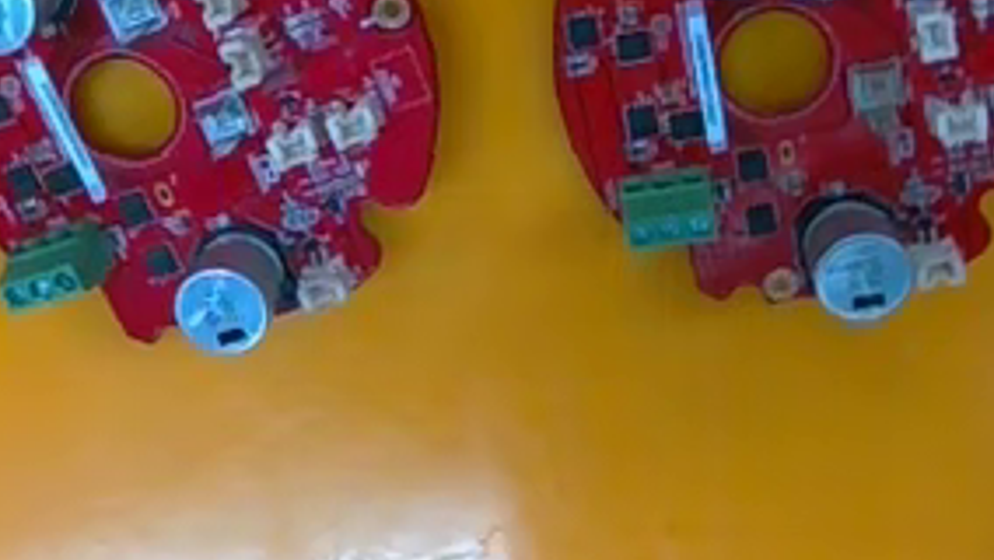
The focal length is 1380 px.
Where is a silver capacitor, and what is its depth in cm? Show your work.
Location: (855, 260)
Opposite edges: (833, 203), (879, 316)
Span in pixels = √((879 - 833)² + (316 - 203)²) = 122 px
Physical span ≈ 2.1 cm
Depth = focal length × physical span / span in pixels = 1380 × 2.1 / 122 = 23.8 cm
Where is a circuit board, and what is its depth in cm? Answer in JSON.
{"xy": [960, 26], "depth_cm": 22.8}
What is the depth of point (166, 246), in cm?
24.6
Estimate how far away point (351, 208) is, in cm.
24.0
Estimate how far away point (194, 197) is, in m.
0.243
